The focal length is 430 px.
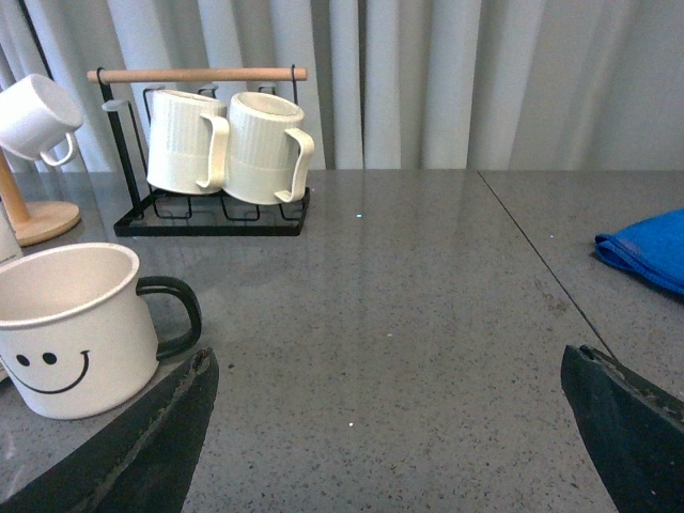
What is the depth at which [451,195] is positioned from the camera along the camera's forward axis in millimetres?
618

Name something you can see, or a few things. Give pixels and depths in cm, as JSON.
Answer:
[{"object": "cup", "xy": [64, 331], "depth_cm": 23.6}, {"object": "blue cloth", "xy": [653, 251], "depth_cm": 42.4}]

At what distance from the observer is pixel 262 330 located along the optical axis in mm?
354

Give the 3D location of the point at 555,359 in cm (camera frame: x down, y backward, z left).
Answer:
(7.5, -32.1, -16.1)

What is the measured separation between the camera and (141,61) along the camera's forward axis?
62.5cm

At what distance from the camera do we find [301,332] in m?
0.352

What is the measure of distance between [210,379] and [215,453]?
0.191m

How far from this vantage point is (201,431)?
90mm

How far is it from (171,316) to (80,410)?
4.48 inches

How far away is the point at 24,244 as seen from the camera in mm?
485

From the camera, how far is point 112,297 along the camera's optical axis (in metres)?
0.251

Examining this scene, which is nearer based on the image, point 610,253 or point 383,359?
point 383,359

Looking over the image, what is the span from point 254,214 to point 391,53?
316 mm

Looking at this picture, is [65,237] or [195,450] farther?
[65,237]

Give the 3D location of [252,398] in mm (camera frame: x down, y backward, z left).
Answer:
(94, -292, 62)

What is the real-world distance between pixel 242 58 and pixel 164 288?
0.472 metres

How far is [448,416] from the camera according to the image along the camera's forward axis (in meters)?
0.279

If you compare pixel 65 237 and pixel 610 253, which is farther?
pixel 65 237
